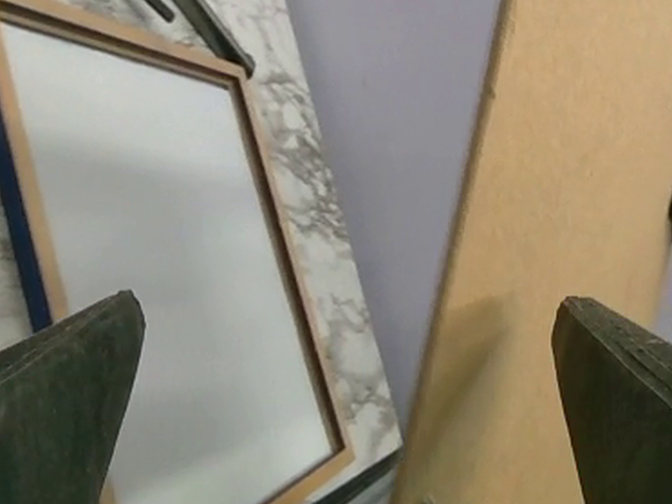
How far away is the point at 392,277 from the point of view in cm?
94.0

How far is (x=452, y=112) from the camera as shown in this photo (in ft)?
2.976

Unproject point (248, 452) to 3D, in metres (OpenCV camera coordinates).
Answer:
(-0.074, 0.172, 0.619)

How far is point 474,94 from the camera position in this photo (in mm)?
896

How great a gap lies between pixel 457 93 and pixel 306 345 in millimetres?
390

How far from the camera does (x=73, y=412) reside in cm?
11.8

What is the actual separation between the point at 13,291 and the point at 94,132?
6.32 inches

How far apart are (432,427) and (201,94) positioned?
640 millimetres

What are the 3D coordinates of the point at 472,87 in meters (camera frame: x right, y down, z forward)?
(0.176, -0.212, 0.897)

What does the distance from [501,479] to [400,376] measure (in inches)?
30.23

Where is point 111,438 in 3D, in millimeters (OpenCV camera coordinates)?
(-42, 35, 137)

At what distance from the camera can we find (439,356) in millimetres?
125

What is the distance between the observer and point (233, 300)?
0.666 meters

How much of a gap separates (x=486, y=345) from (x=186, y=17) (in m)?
0.677

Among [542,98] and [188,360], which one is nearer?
[542,98]

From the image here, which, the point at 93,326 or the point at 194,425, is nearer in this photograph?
the point at 93,326

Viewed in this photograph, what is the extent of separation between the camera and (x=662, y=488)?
9.4cm

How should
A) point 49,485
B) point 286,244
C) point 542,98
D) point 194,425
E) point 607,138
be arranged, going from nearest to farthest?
point 49,485 → point 542,98 → point 607,138 → point 194,425 → point 286,244

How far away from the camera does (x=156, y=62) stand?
2.176ft

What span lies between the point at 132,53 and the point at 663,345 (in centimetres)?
60.3

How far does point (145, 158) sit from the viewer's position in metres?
0.614

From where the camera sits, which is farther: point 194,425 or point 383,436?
point 383,436

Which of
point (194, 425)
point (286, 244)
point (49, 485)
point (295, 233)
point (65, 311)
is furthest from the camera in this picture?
point (295, 233)
